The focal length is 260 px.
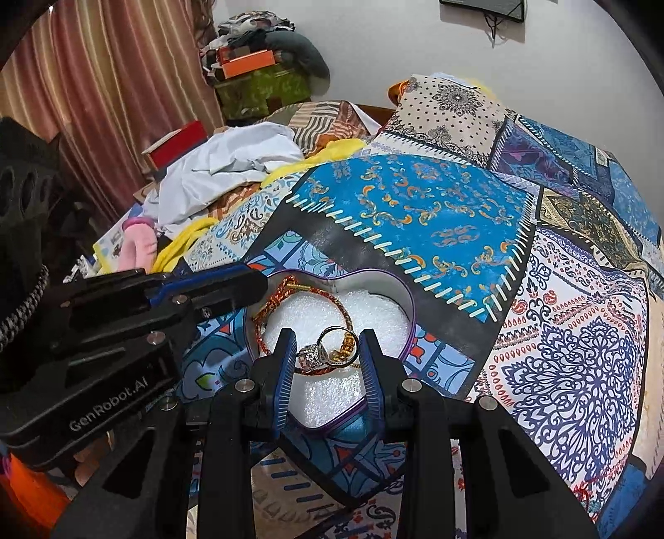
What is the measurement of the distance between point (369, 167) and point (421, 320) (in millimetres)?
160

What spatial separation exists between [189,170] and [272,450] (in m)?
0.713

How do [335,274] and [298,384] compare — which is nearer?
[298,384]

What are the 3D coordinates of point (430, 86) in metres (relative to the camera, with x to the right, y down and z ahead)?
(0.226, -0.401, 0.401)

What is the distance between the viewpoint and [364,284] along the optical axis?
0.154 metres

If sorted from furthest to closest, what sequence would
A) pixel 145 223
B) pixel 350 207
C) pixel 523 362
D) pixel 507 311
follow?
pixel 145 223 > pixel 350 207 > pixel 507 311 > pixel 523 362

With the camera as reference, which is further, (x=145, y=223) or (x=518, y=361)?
(x=145, y=223)

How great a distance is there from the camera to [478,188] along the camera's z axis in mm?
254

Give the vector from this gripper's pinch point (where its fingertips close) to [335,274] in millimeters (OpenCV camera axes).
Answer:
(8, -36, 61)

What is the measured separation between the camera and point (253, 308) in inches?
6.03

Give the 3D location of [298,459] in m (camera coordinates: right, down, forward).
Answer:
(-0.014, 0.104, 0.116)

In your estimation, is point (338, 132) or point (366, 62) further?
point (366, 62)

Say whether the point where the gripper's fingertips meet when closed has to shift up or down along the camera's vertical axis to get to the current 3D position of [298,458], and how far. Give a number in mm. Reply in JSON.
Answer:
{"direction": "down", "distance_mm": 67}

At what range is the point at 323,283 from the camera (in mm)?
158

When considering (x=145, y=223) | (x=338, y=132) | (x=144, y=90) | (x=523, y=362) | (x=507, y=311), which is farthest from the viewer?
(x=144, y=90)

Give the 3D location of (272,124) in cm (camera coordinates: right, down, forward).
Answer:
(-17.9, -52.9, 78.4)

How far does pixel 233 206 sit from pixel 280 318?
45.9cm

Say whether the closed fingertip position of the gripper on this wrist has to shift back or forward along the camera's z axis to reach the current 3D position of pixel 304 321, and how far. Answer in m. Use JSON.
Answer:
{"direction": "forward", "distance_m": 0.022}

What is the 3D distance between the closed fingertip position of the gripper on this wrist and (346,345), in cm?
1.1

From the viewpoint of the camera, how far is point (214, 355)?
0.170 m

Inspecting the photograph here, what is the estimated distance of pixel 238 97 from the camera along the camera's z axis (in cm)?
118.3

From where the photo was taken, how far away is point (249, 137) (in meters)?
0.716

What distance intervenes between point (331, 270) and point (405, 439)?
14.1cm

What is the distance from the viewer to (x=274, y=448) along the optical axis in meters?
0.121

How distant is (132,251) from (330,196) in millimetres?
529

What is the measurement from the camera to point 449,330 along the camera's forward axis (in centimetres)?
15.8

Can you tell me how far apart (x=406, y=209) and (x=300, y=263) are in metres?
0.105
